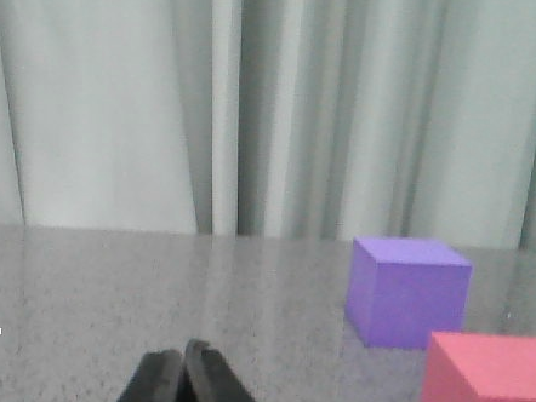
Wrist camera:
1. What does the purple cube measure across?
0.08 m
